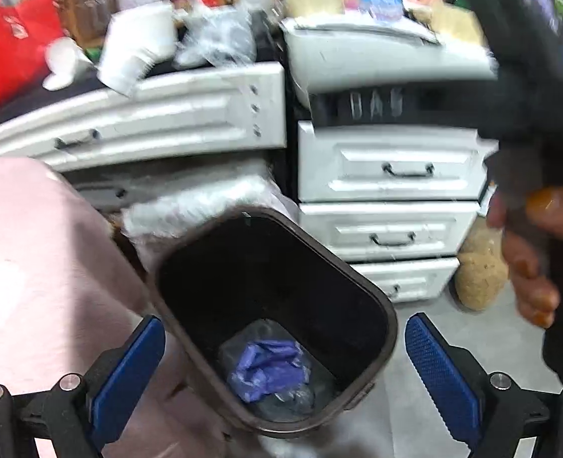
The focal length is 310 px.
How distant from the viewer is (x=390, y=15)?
14.06 inches

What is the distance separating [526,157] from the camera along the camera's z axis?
0.078 meters

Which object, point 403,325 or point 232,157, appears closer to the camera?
point 232,157

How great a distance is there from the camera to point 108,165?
74.2 cm

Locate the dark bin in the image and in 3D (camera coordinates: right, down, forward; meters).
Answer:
[378, 311], at (0.110, 0.093, 0.328)

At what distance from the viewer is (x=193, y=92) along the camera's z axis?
0.434 meters

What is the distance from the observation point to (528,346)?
72.5cm

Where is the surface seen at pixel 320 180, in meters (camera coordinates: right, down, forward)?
(0.073, -0.091, 0.573)

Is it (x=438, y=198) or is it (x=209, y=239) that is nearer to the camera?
(x=209, y=239)

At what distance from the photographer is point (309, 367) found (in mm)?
526

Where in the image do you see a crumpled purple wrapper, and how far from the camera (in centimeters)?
[268,368], 50.4 centimeters

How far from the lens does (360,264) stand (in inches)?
28.48

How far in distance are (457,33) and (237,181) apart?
1.570 feet

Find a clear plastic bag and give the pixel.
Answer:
(286, 398)

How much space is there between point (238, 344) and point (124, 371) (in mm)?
537

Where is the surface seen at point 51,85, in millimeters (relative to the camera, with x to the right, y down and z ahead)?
(-434, -271, 411)

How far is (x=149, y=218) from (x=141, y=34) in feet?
1.183

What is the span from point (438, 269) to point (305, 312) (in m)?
0.432

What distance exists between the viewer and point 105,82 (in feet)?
1.277

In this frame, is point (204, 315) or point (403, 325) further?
point (403, 325)
